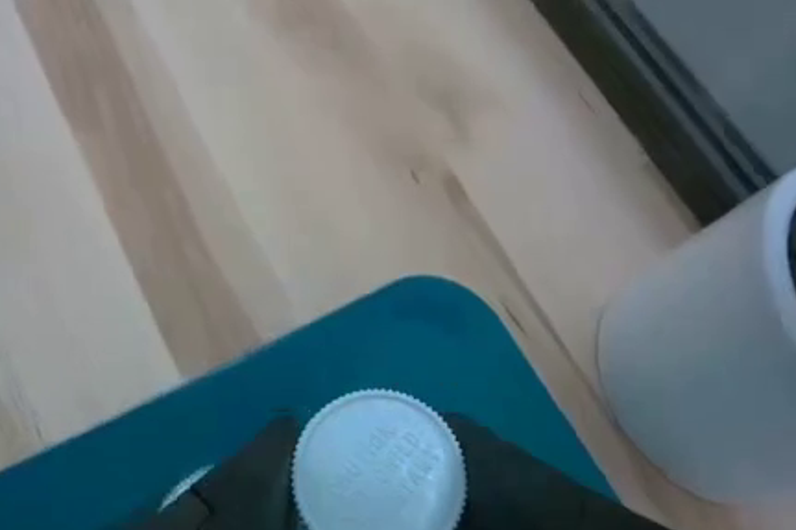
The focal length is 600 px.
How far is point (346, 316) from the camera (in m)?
0.14
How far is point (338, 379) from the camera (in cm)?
13.6
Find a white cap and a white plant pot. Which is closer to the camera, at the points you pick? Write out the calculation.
White cap: at (377, 453), depth ≈ 8.8 cm
White plant pot: at (743, 410), depth ≈ 16.8 cm
Depths: 8.8 < 16.8
Closer: white cap
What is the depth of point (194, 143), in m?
0.23
